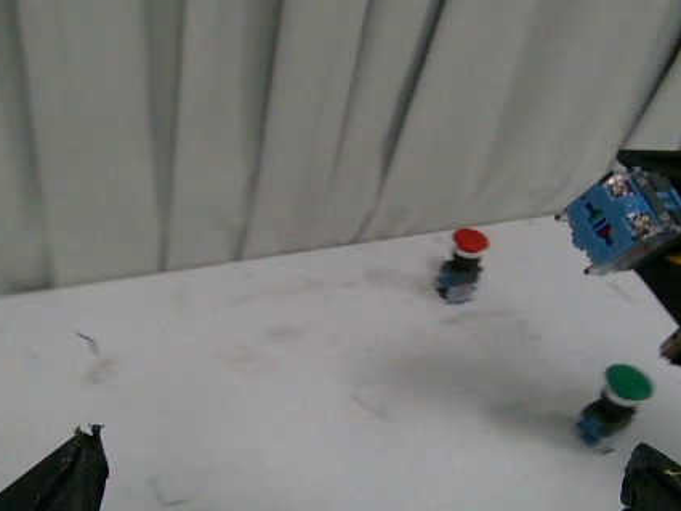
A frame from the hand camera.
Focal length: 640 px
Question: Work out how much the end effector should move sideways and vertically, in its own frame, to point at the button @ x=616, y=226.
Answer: 0.111 metres to the right, 0.025 metres down

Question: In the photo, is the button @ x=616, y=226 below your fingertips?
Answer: no

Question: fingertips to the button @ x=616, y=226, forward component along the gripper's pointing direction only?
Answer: 0.144 metres

